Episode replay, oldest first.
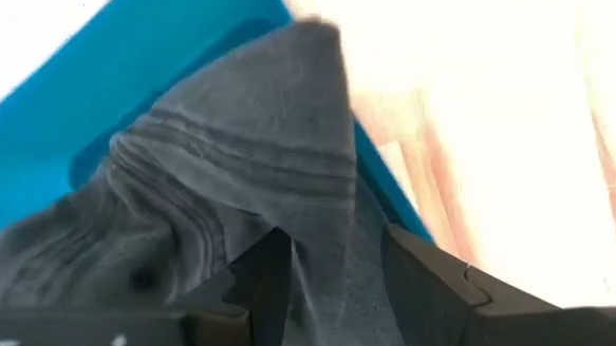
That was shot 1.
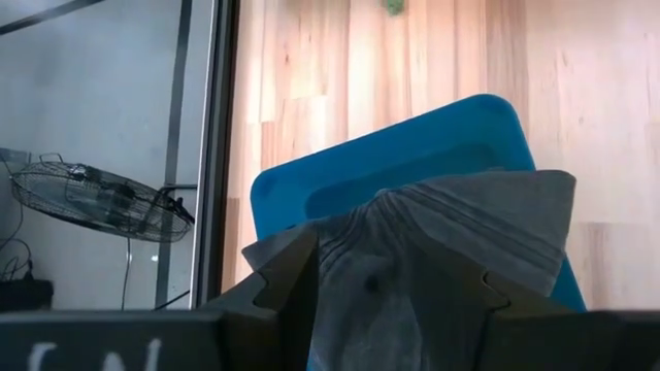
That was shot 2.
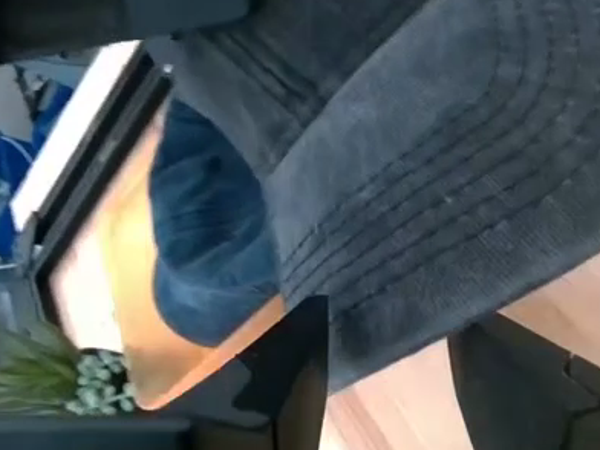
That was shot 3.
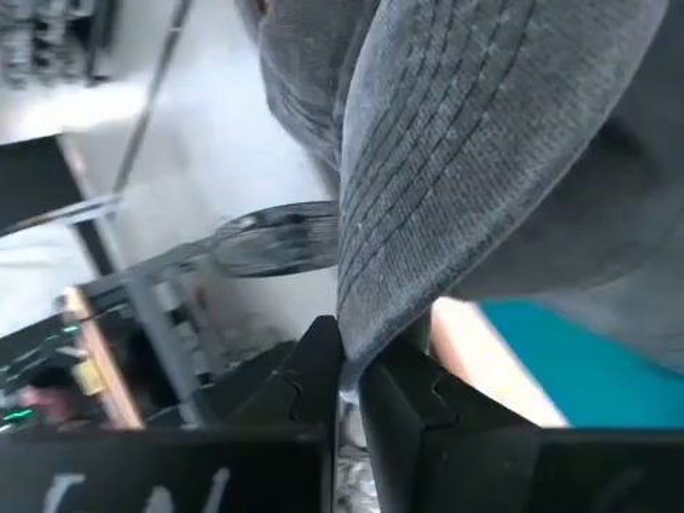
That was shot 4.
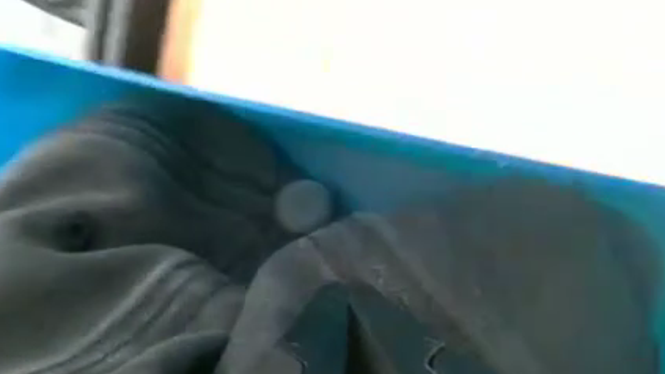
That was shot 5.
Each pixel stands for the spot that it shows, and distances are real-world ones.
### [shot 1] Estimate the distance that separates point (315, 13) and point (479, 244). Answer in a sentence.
Measured point to point, point (315, 13) and point (479, 244) are 15.4 cm apart.

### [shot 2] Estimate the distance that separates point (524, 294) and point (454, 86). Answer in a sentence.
Measured in 3D, the distance from point (524, 294) to point (454, 86) is 23.7 cm.

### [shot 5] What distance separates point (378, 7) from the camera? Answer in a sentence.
The distance from the camera to point (378, 7) is 14.8 cm.

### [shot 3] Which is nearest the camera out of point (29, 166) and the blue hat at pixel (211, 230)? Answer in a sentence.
In the comparison between point (29, 166) and the blue hat at pixel (211, 230), the closer to the camera is the blue hat at pixel (211, 230).

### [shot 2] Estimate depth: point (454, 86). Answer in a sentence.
Point (454, 86) lies at roughly 26.8 cm from the camera.

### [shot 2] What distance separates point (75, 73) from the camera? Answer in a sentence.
The camera sees point (75, 73) at a depth of 202.2 cm.

